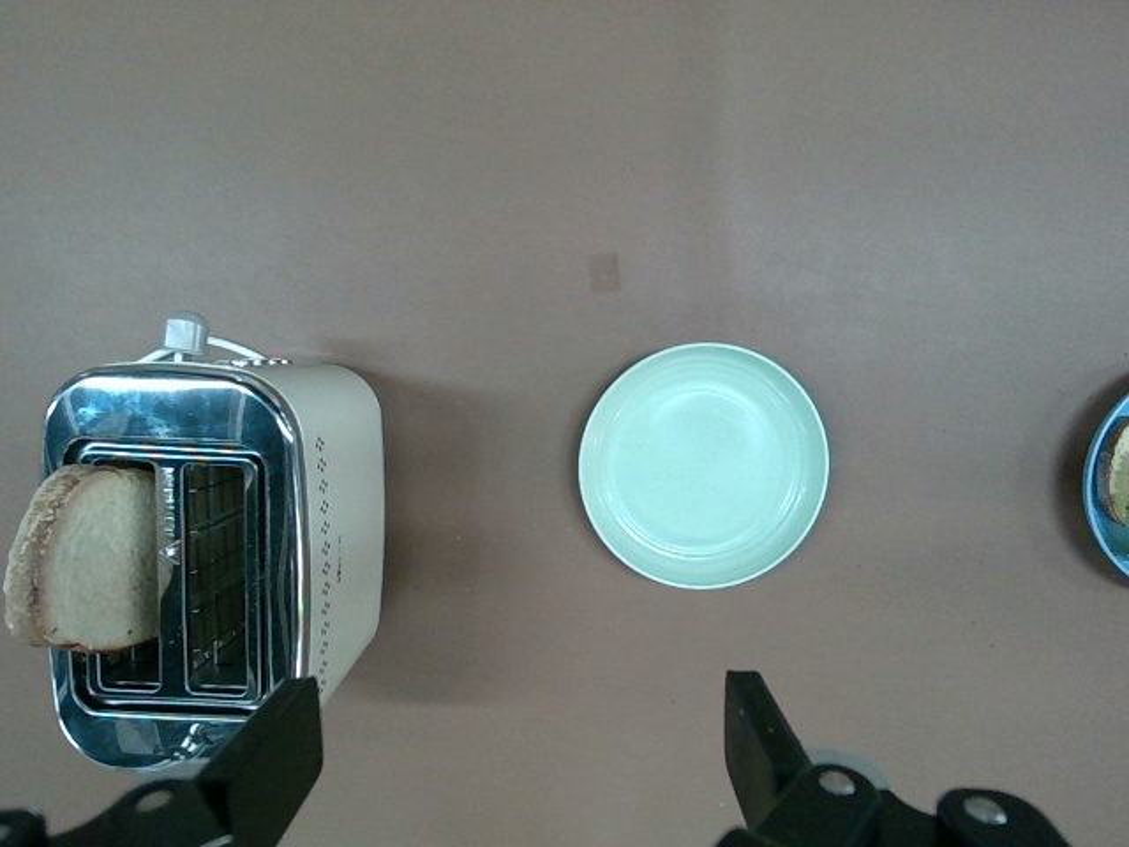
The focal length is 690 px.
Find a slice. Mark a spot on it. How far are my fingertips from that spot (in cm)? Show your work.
Where the fingertips would meet: at (527, 689), depth: about 16.4 cm
Slice: at (85, 556), depth: about 36.2 cm
Forward = object depth - fingertip depth = 36.2 - 16.4 = 19.8 cm
Right of the fingertips: about -24.9 cm
Down from the fingertips: about 0.5 cm
Straight-line distance = sqrt(forward^2 + right^2 + down^2) = sqrt(19.8^2 + (-24.9)^2 + 0.5^2) = 31.8 cm
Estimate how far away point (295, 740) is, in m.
0.137
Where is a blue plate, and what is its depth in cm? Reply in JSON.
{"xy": [1096, 507], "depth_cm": 55.3}
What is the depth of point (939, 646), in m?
0.581
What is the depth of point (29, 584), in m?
0.337
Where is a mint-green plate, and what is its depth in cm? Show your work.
Pixel: (701, 464)
Edge pixels: (577, 466), (829, 466)
Span in pixels = 829 - 577 = 252 px
Real span: about 20.2 cm
Depth = focal length * real span / span in pixels = 690 * 20.2 / 252 = 55.3 cm
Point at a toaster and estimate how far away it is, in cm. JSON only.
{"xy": [212, 556], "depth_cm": 41.1}
